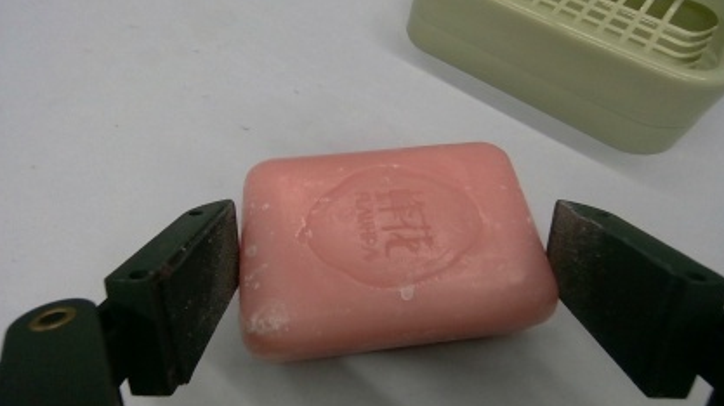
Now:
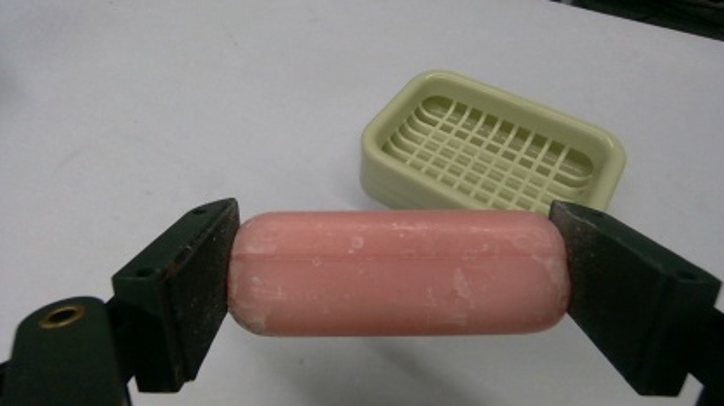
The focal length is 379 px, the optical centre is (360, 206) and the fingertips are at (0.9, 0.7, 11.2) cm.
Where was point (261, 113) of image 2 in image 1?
out of view
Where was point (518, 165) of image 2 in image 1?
[623, 6]
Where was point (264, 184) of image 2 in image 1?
[282, 28]
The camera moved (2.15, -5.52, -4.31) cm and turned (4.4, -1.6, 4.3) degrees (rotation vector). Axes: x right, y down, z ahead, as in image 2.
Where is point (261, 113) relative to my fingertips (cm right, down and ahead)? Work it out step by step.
Same point in image 1: out of view, so can't triangulate
Depth by eye: about 26.4 cm
Right of the camera = (x - centre x) * depth / focal length = (261 - 360) * 26.4 / 379 = -6.9 cm
Down from the camera = (y - centre y) * depth / focal length = (113 - 206) * 26.4 / 379 = -6.5 cm
Offset = (right, down, depth) - fingertips = (-6.9, -6.5, 26.4) - (0.9, 0.7, 11.2) = (-7.8, -7.2, 15.2) cm
Between the fingers? no
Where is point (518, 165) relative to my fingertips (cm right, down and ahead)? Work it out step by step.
Same point in image 1: (623, 6)
Lens distortion: small
Corrected for the turn = (623, 6) rotated by (-4.4, 1.6, -4.3) degrees = (614, 20)
Disparity in y = 20 - 165 = -145 px
Pixels from centre = 20 - 206 = -186 px
Depth = (focal length * move down - pixels from centre * move ahead) / disparity = (379 * (-5.52) - (-186) * (-4.31)) / (-145) = (-2092.08 - 801.66) / (-145) = -2893.74 / (-145) = 20.0 cm
Right of the camera = (x - centre x) * depth / focal length = (518 - 360) * 20.0 / 379 = 8.3 cm
Down from the camera = (y - centre y) * depth / focal length = (165 - 206) * 20.0 / 379 = -2.2 cm
Offset = (right, down, depth) - fingertips = (8.3, -2.2, 20.0) - (0.9, 0.7, 11.2) = (7.4, -2.9, 8.8) cm
Between the fingers? no
